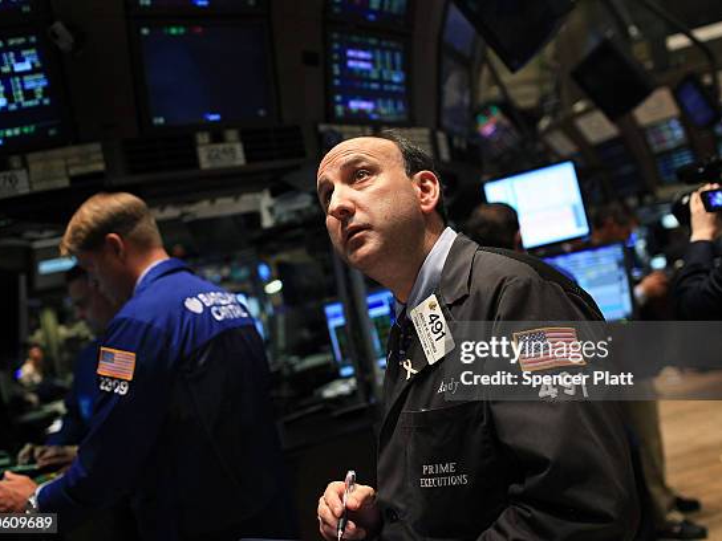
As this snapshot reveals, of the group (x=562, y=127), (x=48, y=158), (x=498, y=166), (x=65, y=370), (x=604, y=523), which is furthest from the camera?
(x=562, y=127)

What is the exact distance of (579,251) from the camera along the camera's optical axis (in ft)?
11.3

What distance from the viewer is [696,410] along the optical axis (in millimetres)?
5682

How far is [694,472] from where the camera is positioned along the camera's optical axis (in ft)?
13.8

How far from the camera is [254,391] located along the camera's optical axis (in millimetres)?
2044

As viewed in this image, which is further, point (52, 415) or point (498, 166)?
point (498, 166)

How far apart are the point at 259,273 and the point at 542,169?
1.87 meters

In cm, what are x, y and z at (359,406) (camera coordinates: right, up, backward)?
(-1, -59, -306)

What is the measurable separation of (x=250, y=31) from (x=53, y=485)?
5.84ft

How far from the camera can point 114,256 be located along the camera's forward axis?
2.10m

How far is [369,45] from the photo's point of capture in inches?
120

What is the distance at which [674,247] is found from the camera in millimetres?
7256

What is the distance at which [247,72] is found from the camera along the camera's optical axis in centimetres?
275

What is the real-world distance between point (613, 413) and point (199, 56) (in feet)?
7.04

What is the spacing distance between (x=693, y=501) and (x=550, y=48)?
270 inches

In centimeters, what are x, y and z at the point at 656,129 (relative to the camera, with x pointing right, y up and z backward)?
(335, 160, -793)

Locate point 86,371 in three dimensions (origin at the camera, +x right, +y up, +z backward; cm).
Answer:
(-105, -39, -272)

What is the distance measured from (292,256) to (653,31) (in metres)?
4.75

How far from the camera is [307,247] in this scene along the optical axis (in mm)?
3649

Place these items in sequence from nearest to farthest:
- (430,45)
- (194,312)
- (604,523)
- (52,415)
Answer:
(604,523), (194,312), (430,45), (52,415)

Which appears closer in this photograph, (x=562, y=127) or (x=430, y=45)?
(x=430, y=45)

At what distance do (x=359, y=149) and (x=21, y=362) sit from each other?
13.0 ft

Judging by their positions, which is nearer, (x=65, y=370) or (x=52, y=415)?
(x=52, y=415)
